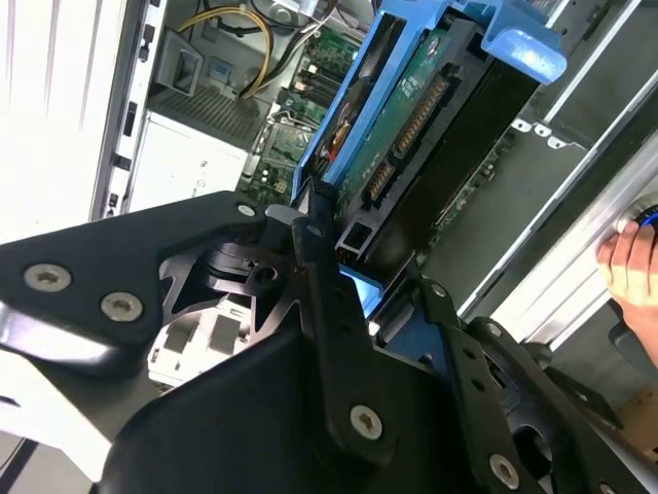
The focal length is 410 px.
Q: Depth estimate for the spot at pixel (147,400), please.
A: 65 millimetres
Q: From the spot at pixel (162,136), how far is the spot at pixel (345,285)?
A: 266 millimetres
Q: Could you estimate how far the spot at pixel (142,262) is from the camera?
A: 76 millimetres
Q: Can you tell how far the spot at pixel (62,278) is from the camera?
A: 66 millimetres
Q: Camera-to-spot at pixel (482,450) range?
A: 70 millimetres
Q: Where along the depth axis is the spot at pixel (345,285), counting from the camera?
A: 95 millimetres
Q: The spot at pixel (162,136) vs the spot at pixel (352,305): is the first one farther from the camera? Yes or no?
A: yes
